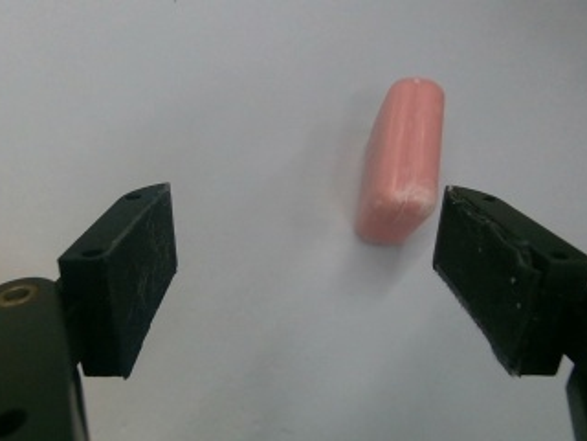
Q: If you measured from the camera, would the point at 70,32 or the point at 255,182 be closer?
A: the point at 255,182
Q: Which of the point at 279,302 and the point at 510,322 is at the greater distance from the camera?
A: the point at 279,302
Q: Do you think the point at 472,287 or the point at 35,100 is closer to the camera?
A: the point at 472,287
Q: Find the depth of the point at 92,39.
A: 0.276 m
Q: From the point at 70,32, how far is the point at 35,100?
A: 0.061 m
